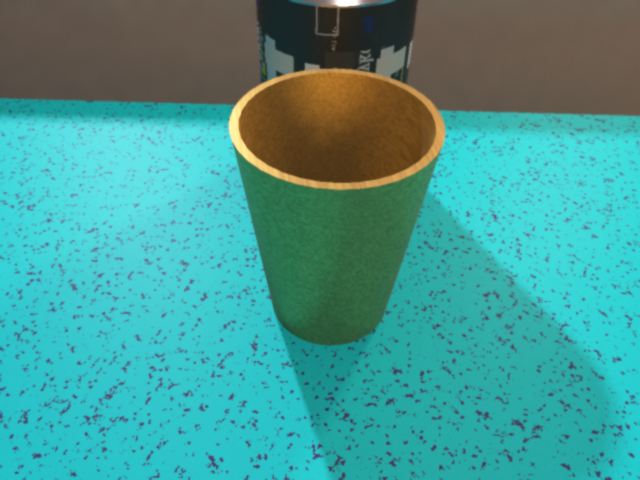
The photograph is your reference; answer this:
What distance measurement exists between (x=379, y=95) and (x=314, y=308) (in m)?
0.085

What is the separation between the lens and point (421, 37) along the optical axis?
0.487m

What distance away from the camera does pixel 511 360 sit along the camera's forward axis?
0.245 m

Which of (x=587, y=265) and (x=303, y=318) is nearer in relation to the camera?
(x=303, y=318)

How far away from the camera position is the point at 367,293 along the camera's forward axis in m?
0.224

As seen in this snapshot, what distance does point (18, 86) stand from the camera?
526mm

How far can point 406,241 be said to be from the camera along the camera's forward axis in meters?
0.217

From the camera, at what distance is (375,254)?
0.205 metres

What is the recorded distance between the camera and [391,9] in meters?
0.247

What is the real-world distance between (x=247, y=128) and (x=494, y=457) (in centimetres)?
14.8

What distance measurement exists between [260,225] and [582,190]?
0.666 ft

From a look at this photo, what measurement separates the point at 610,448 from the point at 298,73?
18.1 cm

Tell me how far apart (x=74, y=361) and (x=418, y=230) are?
169 millimetres

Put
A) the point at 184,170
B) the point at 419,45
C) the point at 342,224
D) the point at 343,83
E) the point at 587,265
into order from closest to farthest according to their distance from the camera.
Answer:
the point at 342,224
the point at 343,83
the point at 587,265
the point at 184,170
the point at 419,45

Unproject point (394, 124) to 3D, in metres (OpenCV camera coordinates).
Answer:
(0.029, -0.044, 0.228)

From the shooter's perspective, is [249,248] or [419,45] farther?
[419,45]

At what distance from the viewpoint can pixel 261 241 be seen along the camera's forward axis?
21.8 centimetres

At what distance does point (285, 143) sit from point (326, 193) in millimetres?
66

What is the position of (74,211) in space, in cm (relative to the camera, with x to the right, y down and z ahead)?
(-12.6, -1.5, 30.5)

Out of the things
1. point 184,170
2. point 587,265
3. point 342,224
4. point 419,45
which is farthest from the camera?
point 419,45

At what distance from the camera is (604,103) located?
52.6 centimetres

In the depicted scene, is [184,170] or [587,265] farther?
[184,170]

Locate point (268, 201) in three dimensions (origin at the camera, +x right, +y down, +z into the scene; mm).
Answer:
(-17, -12, 191)
